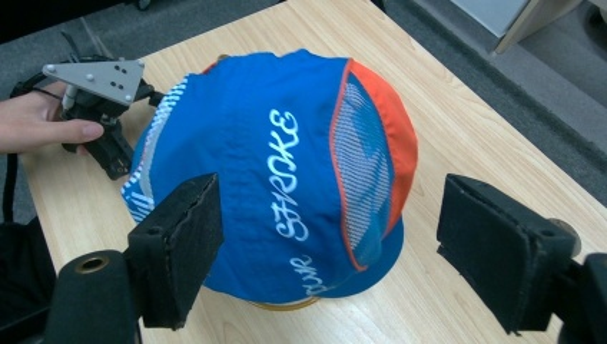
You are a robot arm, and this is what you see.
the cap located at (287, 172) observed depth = 5.2 inches
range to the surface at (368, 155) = 6.0 inches
